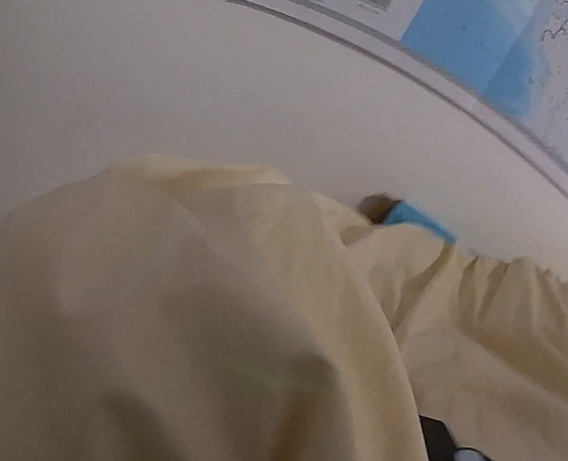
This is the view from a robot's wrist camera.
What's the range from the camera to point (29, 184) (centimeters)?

It's about 50.0 centimeters away.

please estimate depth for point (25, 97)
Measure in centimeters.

It's roughly 41.9 centimeters from the lens.

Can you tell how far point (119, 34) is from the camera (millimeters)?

I'd estimate 322 millimeters.

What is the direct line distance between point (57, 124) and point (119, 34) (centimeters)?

Around 17.3 centimeters, point to point.

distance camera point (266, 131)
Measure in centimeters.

Roughly 31.4 centimeters.

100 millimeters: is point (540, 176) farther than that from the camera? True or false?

True

